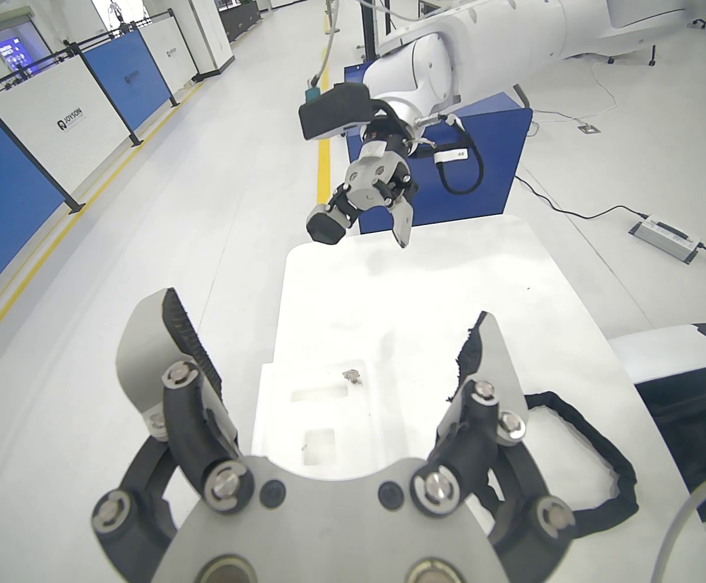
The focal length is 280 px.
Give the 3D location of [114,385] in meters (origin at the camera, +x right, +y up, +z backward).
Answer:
(-1.150, -0.452, -1.210)

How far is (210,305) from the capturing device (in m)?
1.468

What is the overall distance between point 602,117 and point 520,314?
269.9cm

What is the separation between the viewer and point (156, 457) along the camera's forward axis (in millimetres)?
72

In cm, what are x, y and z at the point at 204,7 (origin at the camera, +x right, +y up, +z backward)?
(-245.9, 476.2, -424.4)

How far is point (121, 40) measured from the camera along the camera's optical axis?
3092 millimetres

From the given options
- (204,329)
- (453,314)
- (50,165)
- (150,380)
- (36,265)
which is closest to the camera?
(150,380)

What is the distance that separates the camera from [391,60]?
0.342 m

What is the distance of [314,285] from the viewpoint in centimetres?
64.9

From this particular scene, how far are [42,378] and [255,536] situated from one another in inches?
83.31

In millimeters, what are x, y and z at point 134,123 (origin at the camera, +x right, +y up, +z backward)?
(-2851, 2208, -3343)

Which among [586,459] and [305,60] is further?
[305,60]

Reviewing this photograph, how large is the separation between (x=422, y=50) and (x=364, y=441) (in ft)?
1.661

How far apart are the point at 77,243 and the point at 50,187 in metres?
0.775

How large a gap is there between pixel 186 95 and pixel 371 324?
5849mm

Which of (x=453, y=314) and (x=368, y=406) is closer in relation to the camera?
(x=368, y=406)

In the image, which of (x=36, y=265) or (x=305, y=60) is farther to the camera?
(x=305, y=60)

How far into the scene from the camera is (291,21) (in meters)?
5.601

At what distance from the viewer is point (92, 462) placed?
39.03 inches

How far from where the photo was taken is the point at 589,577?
292 mm

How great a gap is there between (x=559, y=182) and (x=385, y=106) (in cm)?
193.0

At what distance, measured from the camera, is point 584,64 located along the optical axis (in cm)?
285.1

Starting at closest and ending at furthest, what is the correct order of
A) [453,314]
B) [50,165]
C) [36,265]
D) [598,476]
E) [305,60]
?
[598,476], [453,314], [36,265], [50,165], [305,60]
